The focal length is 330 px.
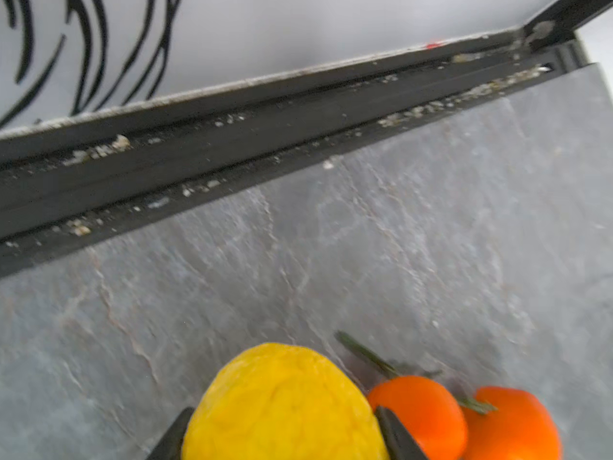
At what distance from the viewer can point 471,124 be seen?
0.740 ft

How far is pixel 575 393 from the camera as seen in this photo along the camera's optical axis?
8.86 inches

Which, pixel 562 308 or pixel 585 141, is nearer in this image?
pixel 562 308

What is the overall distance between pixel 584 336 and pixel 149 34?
0.32 metres

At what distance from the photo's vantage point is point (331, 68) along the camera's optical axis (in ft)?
0.78

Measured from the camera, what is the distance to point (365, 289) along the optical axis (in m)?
0.16

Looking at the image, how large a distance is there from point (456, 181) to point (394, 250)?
0.07 m

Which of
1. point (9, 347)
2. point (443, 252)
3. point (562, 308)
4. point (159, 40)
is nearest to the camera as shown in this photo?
point (9, 347)

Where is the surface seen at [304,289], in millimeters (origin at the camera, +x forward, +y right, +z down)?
(149, -1, 26)

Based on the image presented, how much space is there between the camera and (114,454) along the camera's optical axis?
0.349 feet

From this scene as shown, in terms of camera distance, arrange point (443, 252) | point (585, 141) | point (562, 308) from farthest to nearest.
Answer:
point (585, 141) → point (562, 308) → point (443, 252)

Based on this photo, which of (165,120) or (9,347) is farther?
(165,120)

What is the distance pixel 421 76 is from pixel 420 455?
271 mm

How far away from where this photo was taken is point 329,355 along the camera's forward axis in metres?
0.15

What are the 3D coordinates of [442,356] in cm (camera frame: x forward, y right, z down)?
(17.9, 7.3, 6.4)

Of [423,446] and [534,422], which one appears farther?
[534,422]

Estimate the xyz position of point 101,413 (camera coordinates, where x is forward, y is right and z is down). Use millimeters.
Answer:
(107, -71, 60)

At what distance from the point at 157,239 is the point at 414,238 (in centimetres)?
13.3

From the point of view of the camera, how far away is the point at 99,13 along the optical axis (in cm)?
11.7

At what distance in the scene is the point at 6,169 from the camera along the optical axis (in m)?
0.14

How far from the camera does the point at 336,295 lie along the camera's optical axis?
157mm

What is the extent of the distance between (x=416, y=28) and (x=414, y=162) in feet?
0.38
